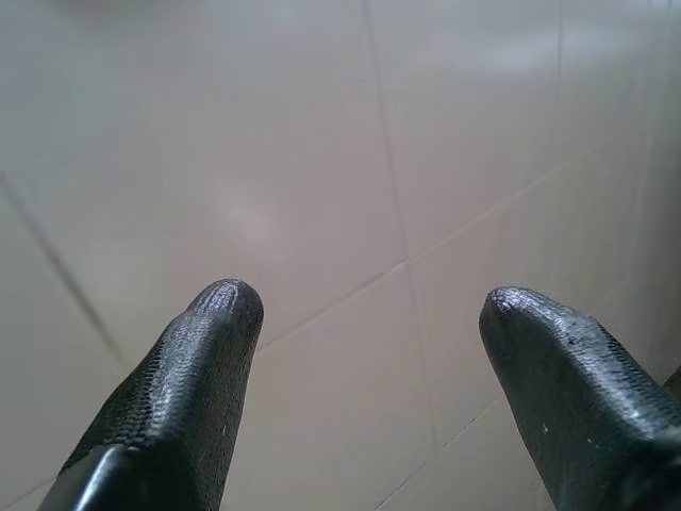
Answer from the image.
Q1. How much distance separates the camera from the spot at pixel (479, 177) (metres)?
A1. The distance between the lens and the spot at pixel (479, 177) is 0.369 m.

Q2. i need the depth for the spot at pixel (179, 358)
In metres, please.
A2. The spot at pixel (179, 358) lies at roughly 0.066 m from the camera.

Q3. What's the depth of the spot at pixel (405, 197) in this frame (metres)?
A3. From the look of it, the spot at pixel (405, 197) is 0.328 m from the camera.

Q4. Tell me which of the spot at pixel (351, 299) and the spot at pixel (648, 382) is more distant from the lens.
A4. Comparing the spot at pixel (351, 299) with the spot at pixel (648, 382), the object at greater depth is the spot at pixel (351, 299).

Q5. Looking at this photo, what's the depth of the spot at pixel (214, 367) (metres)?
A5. The distance between the lens and the spot at pixel (214, 367) is 0.068 m.

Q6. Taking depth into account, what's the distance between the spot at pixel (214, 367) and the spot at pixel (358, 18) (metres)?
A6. In the real scene, the spot at pixel (214, 367) and the spot at pixel (358, 18) are separated by 0.245 m, point to point.

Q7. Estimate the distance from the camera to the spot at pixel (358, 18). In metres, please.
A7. From the lens, the spot at pixel (358, 18) is about 0.254 m away.

